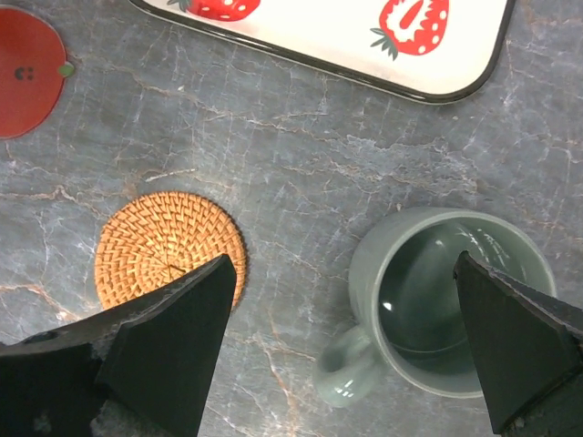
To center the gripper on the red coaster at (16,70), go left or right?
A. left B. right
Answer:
A
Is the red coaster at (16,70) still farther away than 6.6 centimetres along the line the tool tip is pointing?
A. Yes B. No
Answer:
A
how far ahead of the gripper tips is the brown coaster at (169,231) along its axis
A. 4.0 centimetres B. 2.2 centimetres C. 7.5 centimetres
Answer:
C
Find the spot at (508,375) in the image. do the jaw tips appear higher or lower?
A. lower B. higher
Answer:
B
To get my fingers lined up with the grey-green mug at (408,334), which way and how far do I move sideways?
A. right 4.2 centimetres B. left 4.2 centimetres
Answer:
A
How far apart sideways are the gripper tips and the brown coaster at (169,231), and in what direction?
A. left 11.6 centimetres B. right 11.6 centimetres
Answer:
A
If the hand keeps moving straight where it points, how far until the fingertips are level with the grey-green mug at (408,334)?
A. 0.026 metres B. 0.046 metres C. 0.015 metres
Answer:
A
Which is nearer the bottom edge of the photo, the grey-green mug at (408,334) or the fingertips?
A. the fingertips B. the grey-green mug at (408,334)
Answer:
B
